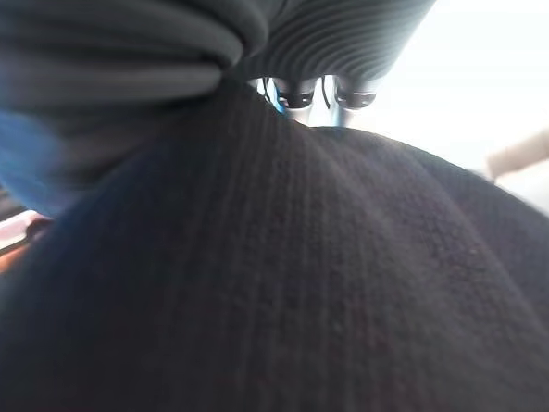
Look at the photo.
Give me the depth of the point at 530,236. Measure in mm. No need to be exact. 75
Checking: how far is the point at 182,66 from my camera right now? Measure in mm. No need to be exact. 58
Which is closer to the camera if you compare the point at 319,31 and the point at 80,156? point at 80,156
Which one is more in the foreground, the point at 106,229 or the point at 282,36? point at 106,229
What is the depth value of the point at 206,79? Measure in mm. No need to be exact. 63
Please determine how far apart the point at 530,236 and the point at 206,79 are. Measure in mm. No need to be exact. 86
